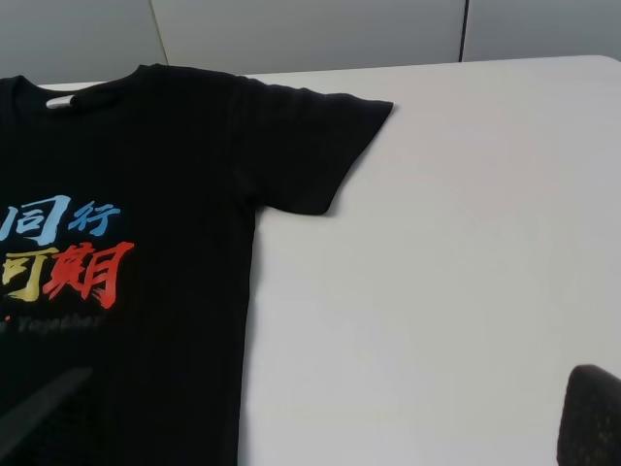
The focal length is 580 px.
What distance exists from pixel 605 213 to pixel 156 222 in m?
0.385

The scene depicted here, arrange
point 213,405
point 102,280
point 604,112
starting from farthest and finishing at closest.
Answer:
point 604,112, point 102,280, point 213,405

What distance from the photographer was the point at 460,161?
1.803 ft

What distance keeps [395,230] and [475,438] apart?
18.5 cm

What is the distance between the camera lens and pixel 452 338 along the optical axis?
423mm

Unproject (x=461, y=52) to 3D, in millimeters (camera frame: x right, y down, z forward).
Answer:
(196, -237, 757)

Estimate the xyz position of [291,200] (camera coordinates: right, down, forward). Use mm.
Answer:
(-16, -34, 531)

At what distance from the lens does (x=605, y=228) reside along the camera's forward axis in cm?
48.0

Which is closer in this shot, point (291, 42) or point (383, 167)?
point (383, 167)

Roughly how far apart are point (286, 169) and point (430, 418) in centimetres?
27.2

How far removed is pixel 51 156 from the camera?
1.967 ft

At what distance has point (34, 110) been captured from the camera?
656 millimetres

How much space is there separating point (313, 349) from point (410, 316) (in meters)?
0.077

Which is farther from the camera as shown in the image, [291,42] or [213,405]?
[291,42]

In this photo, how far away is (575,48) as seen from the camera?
740 millimetres

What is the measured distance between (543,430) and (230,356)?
216 millimetres

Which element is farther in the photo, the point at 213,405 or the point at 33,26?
the point at 33,26

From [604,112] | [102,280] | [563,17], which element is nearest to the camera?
[102,280]

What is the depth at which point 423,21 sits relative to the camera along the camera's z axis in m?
0.731

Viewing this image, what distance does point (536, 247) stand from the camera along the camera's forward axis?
0.473 m

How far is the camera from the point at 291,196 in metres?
0.535

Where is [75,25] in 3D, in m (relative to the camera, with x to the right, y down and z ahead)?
(-0.303, -0.274, 0.766)

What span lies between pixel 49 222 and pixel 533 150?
450 millimetres
